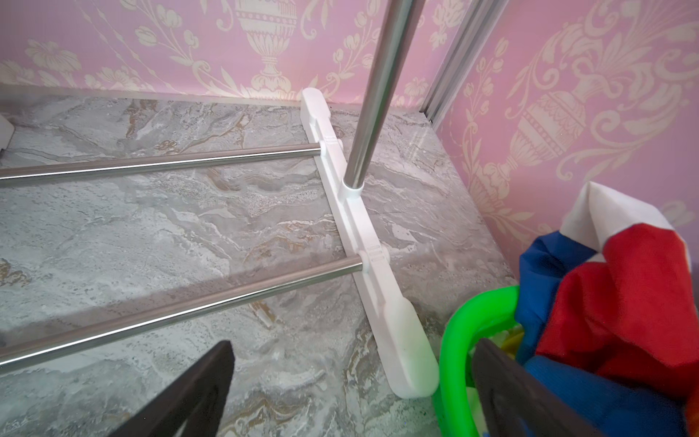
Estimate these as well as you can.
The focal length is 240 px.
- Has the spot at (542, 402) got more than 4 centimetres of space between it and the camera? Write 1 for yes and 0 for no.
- 1
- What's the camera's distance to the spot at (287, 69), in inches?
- about 15.9 inches
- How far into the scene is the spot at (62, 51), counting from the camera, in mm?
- about 324 millimetres
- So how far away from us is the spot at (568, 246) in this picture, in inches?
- about 7.6 inches
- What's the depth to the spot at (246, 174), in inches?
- about 12.6 inches
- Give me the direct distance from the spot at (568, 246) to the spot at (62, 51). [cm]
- about 61.0 centimetres
